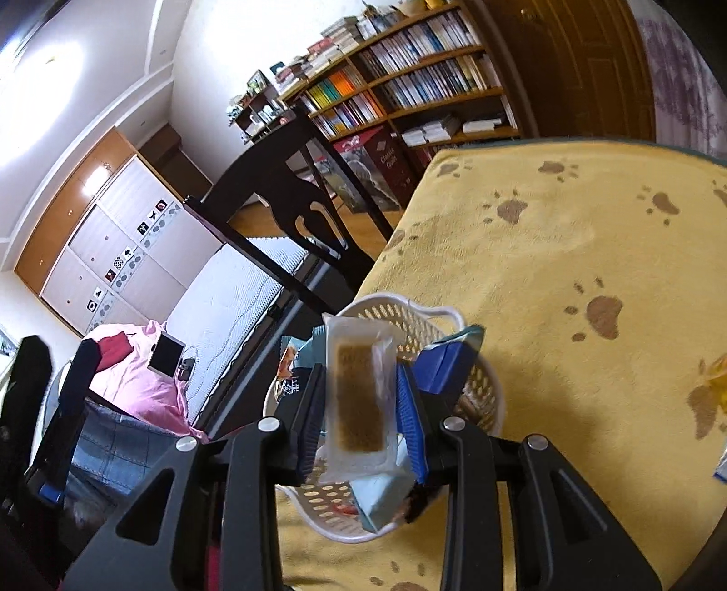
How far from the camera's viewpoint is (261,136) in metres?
2.580

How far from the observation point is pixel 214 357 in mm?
1246

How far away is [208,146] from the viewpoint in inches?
140.94

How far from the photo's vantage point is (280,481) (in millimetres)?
66

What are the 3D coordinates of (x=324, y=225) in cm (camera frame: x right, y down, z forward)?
(-10.4, -20.6, 75.1)

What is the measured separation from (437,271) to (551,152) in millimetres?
279

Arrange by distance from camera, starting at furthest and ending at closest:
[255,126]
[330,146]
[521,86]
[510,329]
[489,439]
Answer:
1. [255,126]
2. [521,86]
3. [330,146]
4. [510,329]
5. [489,439]

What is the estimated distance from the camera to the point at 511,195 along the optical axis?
0.306 metres

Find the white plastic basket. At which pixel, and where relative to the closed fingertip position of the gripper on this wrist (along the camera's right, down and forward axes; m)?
(400, 309), offset (0.031, -0.028, 0.099)

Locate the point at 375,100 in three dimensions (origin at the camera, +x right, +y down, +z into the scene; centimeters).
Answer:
(8.7, -129.2, 148.3)

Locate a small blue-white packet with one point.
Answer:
(723, 471)

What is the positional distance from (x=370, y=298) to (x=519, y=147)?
368mm

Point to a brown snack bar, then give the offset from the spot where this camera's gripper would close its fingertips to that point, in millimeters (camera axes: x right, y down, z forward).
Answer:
(359, 400), offset (-2, 5, -18)

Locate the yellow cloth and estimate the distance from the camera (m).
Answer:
(568, 255), 0.225 m

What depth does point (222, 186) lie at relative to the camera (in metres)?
0.564

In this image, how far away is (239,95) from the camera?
2.196 metres

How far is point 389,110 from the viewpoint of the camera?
1.510 meters

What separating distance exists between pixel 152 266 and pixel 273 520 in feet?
13.278

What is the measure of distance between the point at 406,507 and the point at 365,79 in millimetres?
1910

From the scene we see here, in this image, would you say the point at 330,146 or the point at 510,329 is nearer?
the point at 510,329

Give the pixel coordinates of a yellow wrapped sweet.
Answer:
(716,375)

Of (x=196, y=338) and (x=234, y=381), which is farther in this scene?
(x=196, y=338)
